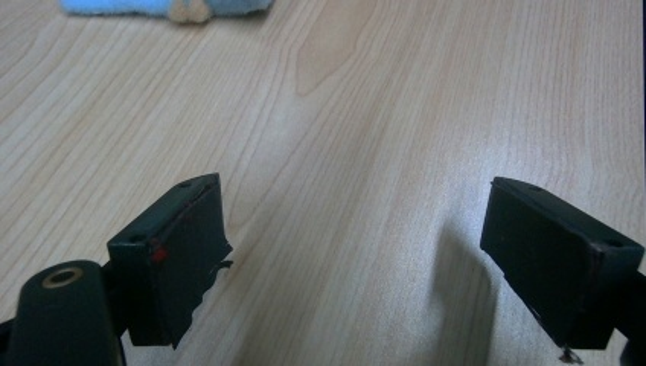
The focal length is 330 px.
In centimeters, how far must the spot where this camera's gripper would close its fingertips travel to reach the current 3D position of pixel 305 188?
1.7

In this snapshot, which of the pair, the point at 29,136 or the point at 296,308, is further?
the point at 29,136

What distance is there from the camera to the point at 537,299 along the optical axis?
0.074 meters

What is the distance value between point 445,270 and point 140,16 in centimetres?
17.6

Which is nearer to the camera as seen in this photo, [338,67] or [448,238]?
[448,238]

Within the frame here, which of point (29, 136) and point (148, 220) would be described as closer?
point (148, 220)

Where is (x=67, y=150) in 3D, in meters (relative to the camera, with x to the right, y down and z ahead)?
(-0.098, -0.013, 0.126)

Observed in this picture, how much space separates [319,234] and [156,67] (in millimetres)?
104

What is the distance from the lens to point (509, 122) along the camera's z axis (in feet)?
0.414

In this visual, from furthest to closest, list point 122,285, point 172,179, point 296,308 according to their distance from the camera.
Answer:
1. point 172,179
2. point 296,308
3. point 122,285

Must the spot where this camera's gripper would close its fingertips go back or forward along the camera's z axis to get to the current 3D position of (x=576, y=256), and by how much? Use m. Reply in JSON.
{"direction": "back", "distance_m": 0.051}

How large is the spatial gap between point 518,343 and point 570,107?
0.093 meters

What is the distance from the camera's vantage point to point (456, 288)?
0.331 feet

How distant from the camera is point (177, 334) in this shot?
2.77 inches

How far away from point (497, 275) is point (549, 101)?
0.249ft

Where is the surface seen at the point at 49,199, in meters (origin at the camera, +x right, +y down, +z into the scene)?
(-0.098, 0.006, 0.118)

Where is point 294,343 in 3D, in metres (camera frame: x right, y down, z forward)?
(-0.008, 0.046, 0.095)

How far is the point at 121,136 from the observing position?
0.128 m

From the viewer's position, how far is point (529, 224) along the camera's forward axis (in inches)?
2.92

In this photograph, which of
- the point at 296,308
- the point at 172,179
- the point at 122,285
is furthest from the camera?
the point at 172,179

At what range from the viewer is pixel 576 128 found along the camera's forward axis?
0.409 ft

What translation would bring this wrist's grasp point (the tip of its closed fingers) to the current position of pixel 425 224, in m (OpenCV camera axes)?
(0.025, 0.006, -0.004)

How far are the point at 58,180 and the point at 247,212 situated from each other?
7.3 cm

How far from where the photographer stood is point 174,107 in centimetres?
13.4

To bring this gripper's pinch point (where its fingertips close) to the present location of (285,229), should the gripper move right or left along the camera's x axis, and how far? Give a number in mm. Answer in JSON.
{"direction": "left", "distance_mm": 22}

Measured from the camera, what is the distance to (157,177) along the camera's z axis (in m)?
0.120
